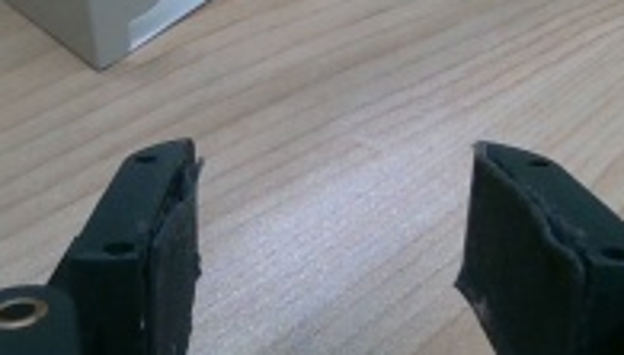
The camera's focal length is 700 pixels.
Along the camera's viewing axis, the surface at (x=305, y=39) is 18.0 cm out.
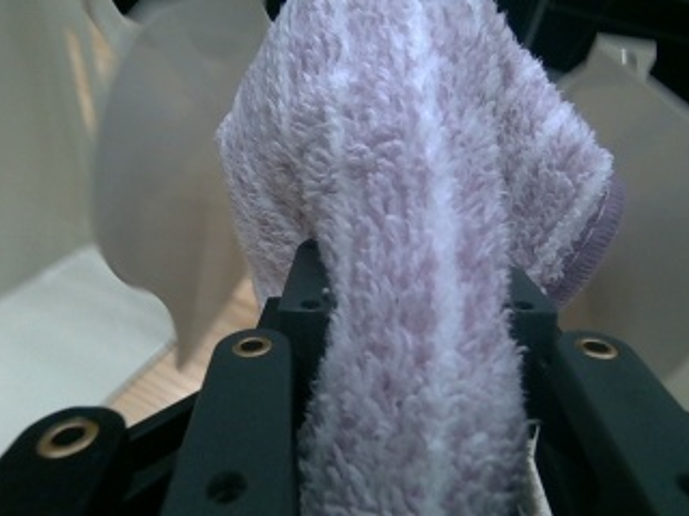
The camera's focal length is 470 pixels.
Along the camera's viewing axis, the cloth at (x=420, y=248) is 7.5 cm out.
